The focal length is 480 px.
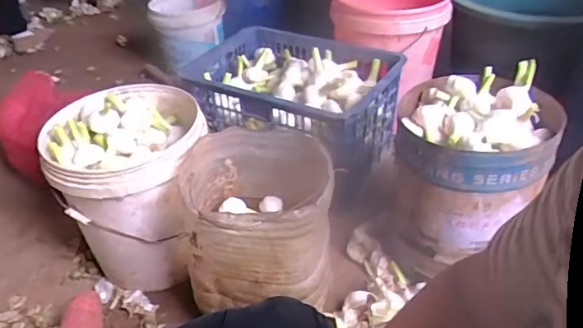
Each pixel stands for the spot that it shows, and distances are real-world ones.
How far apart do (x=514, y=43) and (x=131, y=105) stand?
1007mm

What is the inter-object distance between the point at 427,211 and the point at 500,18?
0.723 metres

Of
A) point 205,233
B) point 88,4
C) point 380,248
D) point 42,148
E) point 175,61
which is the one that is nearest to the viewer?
point 205,233

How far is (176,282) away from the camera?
98.8cm

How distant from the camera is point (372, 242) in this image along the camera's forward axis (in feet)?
3.295

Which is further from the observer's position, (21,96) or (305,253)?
(21,96)

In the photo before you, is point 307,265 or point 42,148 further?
point 42,148

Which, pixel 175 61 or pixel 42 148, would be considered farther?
pixel 175 61

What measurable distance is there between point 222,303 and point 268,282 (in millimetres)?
104

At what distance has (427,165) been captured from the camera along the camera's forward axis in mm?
785

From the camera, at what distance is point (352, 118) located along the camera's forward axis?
103.7 centimetres

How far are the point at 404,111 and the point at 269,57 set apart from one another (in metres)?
0.561

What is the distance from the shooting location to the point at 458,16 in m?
1.218

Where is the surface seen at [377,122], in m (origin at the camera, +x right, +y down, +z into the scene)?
(0.204, -0.098, 1.151)

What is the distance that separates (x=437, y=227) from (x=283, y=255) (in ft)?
0.978

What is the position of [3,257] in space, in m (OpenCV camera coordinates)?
(-0.679, 0.221, 1.104)

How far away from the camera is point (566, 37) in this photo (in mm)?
1304

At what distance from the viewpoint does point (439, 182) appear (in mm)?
791

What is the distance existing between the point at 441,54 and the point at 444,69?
0.053m

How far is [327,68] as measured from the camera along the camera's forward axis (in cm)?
126.2

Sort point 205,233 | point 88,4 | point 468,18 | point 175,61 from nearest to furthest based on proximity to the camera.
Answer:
point 205,233 < point 468,18 < point 175,61 < point 88,4

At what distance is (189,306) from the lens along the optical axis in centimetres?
96.7

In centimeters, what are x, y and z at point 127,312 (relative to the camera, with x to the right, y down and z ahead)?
(-32.4, 29.3, 93.3)
